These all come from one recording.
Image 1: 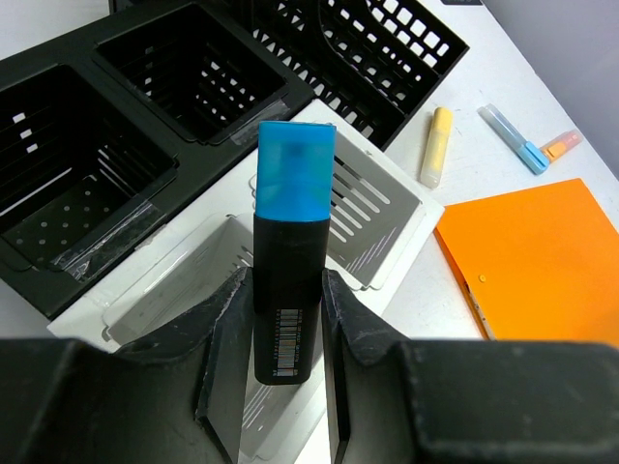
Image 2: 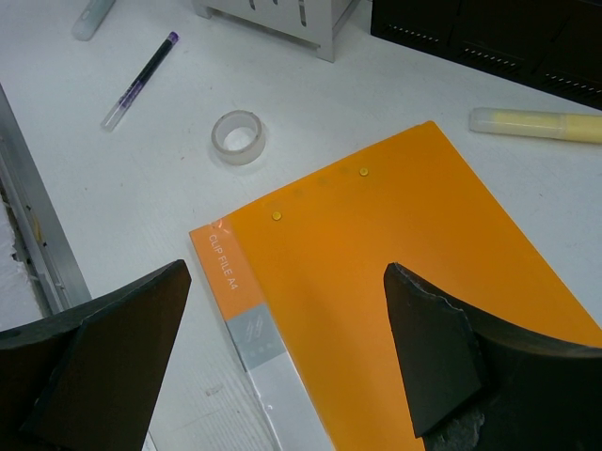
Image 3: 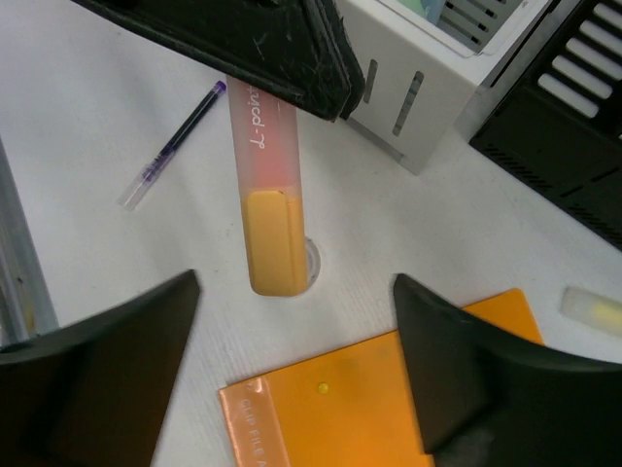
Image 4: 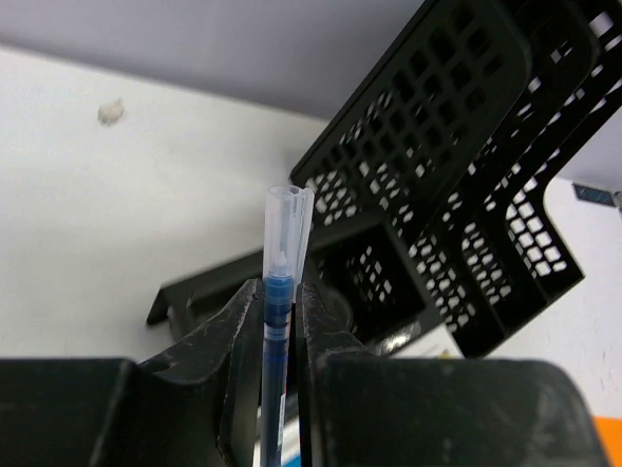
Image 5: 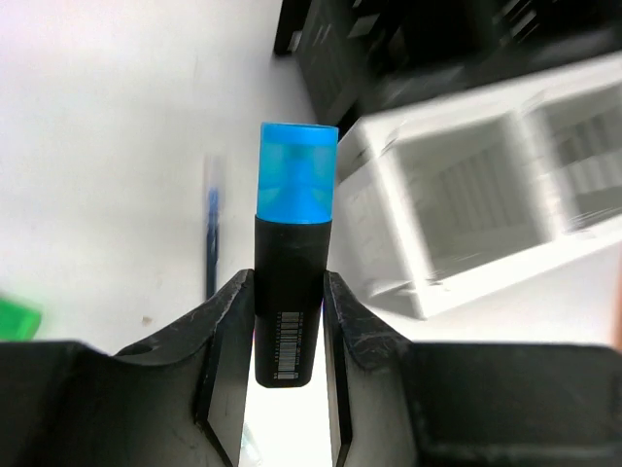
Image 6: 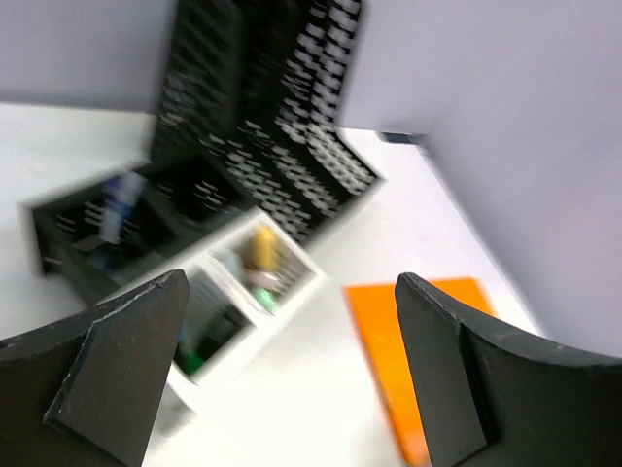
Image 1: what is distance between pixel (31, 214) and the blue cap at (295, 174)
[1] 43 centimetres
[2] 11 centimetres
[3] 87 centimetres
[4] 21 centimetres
4
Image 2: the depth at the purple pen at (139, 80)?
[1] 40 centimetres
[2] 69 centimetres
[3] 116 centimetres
1
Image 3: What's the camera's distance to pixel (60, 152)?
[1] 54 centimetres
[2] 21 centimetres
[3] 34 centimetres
3
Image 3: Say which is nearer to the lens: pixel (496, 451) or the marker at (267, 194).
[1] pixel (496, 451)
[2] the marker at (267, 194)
1
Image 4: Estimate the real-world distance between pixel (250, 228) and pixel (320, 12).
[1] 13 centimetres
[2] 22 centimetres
2
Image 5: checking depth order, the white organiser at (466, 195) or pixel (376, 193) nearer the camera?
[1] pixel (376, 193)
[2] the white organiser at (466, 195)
1
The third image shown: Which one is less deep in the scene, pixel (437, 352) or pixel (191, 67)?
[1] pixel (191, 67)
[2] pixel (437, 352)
2
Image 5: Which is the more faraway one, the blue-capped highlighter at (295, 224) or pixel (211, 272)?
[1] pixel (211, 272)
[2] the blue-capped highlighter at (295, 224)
1
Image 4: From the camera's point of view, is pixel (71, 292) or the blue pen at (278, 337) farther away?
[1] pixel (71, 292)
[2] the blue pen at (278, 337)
1
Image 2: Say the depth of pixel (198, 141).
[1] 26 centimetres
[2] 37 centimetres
2
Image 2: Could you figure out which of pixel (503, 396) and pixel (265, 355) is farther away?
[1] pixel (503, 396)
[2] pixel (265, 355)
2
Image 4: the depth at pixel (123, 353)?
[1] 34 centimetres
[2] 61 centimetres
1
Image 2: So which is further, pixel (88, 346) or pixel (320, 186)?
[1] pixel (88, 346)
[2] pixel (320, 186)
2
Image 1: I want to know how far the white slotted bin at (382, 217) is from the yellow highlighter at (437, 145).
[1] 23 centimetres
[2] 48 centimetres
1
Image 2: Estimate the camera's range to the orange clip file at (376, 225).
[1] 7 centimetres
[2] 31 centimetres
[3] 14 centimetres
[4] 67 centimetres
2
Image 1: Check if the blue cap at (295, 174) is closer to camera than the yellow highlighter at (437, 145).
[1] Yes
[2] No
1
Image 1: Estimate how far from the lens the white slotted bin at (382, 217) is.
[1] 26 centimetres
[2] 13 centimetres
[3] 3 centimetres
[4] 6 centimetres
1
